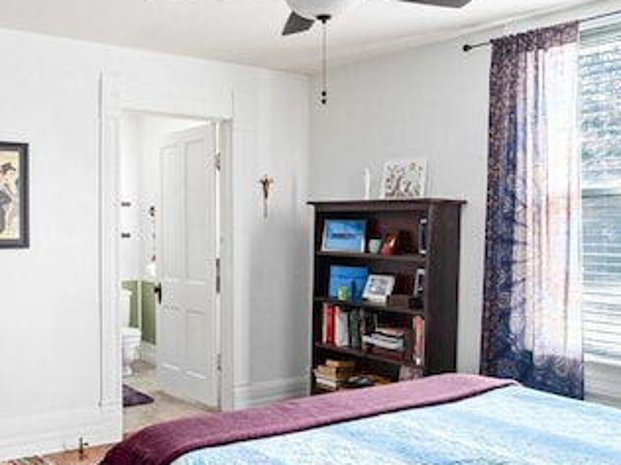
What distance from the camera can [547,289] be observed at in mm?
3988

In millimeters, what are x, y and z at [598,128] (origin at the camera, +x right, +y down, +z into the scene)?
(1402, -521, 3843)

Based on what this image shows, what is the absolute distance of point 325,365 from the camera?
498cm

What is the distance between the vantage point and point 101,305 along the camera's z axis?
14.6 feet

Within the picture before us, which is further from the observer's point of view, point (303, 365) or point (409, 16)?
point (303, 365)

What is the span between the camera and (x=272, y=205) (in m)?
5.38

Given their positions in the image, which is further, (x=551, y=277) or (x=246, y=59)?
(x=246, y=59)

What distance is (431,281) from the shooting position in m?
4.31

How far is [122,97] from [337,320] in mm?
2020

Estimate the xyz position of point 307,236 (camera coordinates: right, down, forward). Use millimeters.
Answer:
(-35, 27, 5568)

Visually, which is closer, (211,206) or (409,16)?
(409,16)

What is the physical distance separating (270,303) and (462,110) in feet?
6.40

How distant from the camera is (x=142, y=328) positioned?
23.3 ft

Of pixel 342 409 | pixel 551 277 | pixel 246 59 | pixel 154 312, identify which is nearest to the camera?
pixel 342 409

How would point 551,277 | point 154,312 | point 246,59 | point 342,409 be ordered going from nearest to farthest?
point 342,409 → point 551,277 → point 246,59 → point 154,312

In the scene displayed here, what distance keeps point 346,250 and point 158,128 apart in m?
2.77

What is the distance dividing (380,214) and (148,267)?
2904mm

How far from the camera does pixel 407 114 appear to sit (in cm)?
480

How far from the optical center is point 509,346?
4.14m

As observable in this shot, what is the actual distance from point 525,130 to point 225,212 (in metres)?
2.14

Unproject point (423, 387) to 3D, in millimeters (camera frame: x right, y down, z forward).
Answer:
(463, 653, 3219)

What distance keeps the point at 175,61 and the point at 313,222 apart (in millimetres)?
1574

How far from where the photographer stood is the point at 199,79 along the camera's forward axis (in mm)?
4930
